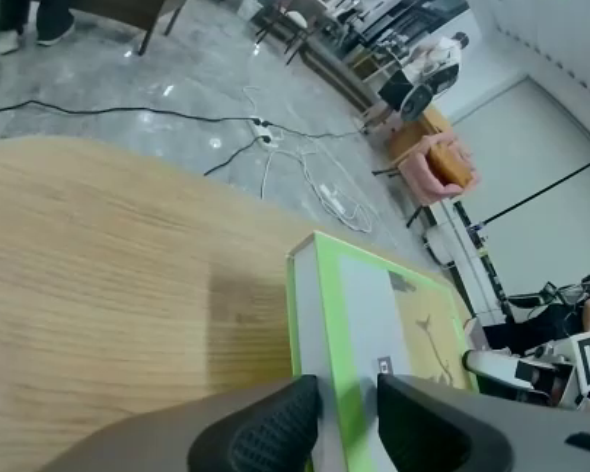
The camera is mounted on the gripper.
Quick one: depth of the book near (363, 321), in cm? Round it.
Approximately 11 cm.

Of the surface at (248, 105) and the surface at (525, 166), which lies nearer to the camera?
The surface at (248, 105).

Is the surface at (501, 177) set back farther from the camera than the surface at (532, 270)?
Yes.

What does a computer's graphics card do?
It processes and produces the images that are shown on the screen.

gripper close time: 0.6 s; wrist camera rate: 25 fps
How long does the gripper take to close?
0.6 seconds

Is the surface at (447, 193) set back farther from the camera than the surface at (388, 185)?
No.

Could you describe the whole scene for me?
The camera looks past two dark gripper fingertips over a light wooden tabletop in a tilted view of an indoor room. Beyond the table is a shiny grey floor with black and white cables running across it, along with some chairs, one of them pink with an orange-brown cushion. A person can be seen in the background, and some robotic-looking equipment sits at the right edge.

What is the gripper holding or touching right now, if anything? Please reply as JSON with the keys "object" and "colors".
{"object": "book or book-shaped box", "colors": ["green", "white", "tan"]}

